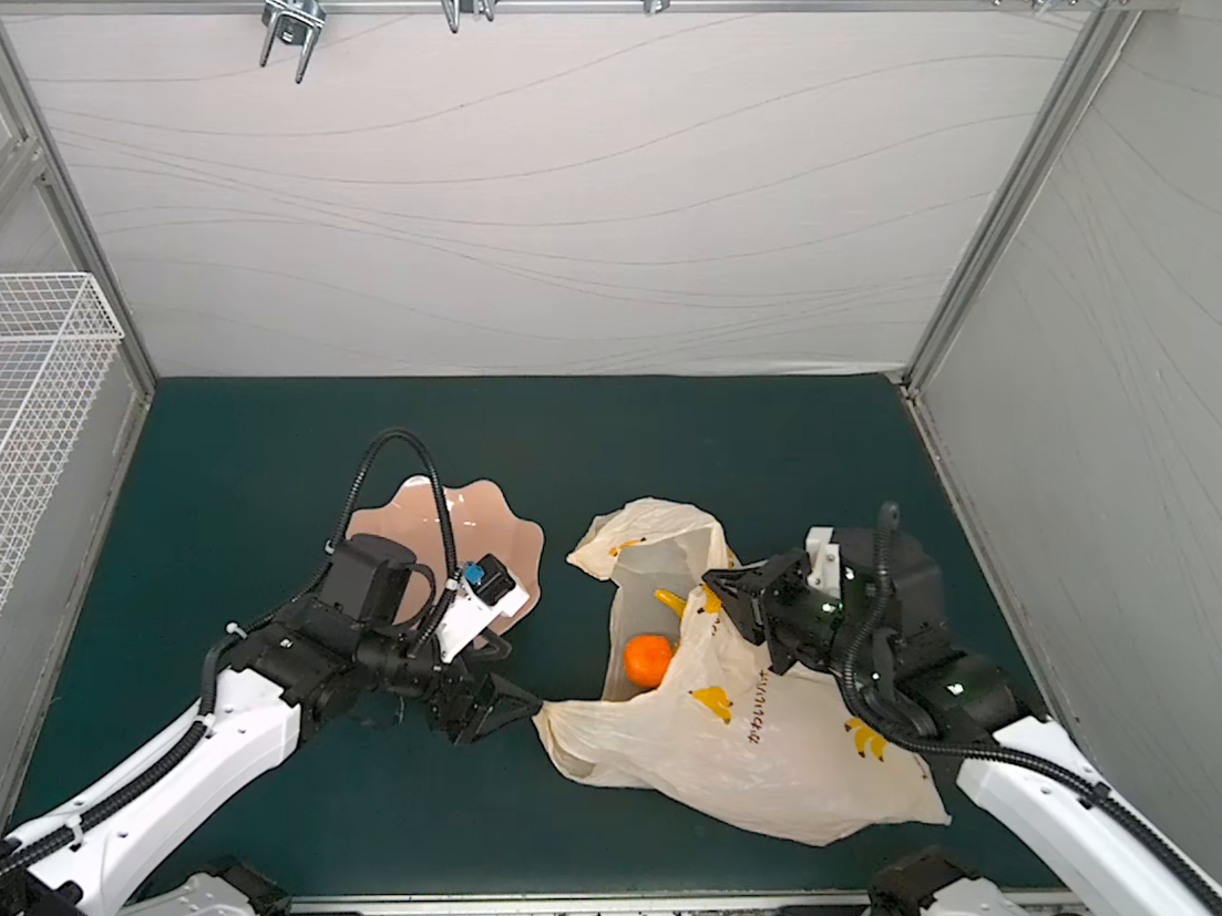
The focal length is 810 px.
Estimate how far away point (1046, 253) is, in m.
1.006
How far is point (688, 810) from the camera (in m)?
0.773
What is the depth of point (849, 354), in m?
1.261
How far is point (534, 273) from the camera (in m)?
1.135
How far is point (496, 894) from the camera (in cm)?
79.8
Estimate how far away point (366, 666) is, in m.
0.634
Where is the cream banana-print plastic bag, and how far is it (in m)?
(699, 710), 0.733 m
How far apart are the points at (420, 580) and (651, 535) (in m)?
0.284
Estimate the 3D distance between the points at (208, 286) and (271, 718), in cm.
77.5
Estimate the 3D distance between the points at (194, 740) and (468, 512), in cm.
57.1
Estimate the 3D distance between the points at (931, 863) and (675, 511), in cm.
37.7
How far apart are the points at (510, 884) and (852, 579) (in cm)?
45.8
